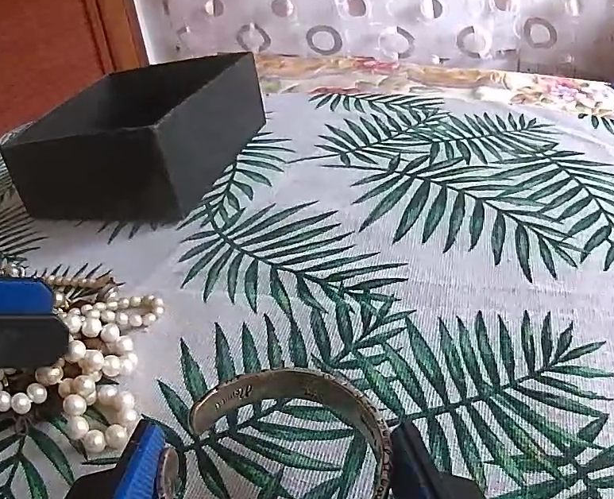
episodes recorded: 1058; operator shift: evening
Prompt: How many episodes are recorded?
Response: 1058 episodes

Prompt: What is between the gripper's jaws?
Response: a metal cuff bracelet

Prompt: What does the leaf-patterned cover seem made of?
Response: woven fabric

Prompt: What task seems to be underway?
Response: sorting or packing jewelry

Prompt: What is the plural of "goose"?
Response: geese

Prompt: distance camera the spot located at (518, 268)
Tell me briefly.
Response: I'd estimate 7.7 inches.

Prompt: Can you measure the spot located at (518, 268) to point (464, 180)? Tell me briefly.
Response: The distance is about 3.0 inches.

